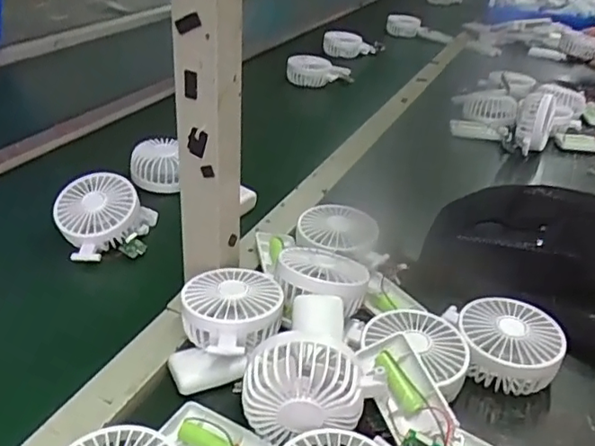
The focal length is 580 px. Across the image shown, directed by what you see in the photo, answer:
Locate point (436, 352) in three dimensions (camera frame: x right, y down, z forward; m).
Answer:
(0.112, 0.104, 0.465)

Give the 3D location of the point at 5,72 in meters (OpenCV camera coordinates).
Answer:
(-0.564, -0.291, 1.119)

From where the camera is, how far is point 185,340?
0.502 m

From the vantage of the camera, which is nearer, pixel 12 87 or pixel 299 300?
pixel 299 300

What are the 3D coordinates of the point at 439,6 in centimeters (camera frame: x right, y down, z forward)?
(54.8, -83.1, 222.7)

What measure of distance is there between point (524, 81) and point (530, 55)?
0.344 m

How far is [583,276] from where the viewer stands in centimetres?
59.1

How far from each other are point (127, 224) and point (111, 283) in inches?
2.60

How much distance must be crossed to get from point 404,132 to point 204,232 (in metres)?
0.452

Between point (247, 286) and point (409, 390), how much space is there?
0.164m

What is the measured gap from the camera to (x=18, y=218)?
67.3cm

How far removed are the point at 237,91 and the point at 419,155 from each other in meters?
0.471

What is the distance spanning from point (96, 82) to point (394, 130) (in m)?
0.623

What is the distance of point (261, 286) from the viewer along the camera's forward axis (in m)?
0.509

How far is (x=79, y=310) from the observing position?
0.554 meters

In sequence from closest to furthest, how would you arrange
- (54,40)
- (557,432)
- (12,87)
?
1. (557,432)
2. (12,87)
3. (54,40)

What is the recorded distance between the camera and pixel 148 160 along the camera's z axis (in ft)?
2.415

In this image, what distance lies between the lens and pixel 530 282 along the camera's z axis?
1.963 feet

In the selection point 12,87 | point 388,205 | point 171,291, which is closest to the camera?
point 171,291

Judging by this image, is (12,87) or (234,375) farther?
(12,87)

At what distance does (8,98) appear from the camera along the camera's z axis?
114.9 cm

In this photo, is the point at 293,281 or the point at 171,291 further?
the point at 171,291

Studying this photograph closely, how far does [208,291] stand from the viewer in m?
0.494
